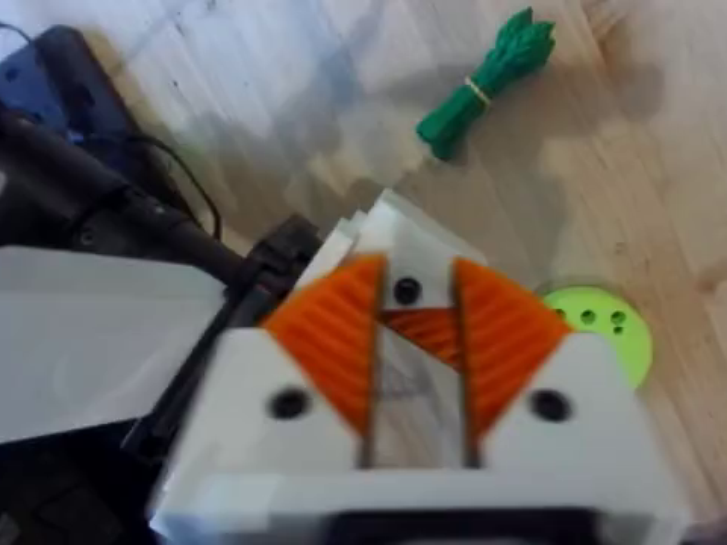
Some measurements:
Give the pixel coordinates of a dark-green vegetable. column 482, row 91
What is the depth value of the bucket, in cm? bucket not found
Depth reading at the spot at column 206, row 277, in cm? about 19.2 centimeters
